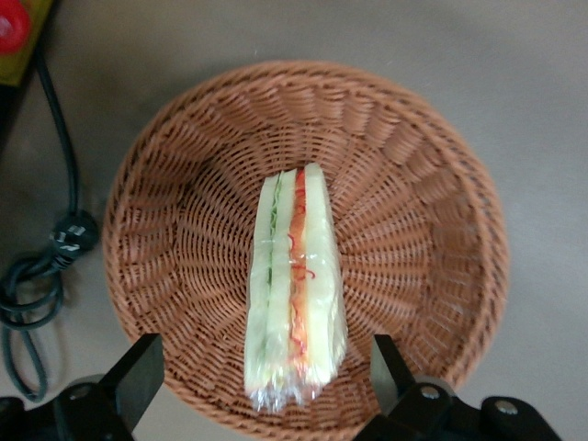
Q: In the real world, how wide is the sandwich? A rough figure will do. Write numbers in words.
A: six centimetres
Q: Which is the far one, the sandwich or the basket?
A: the basket
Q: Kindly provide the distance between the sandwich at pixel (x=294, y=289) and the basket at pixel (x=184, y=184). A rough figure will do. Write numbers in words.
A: fourteen centimetres
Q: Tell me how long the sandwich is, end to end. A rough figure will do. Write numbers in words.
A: fifteen centimetres
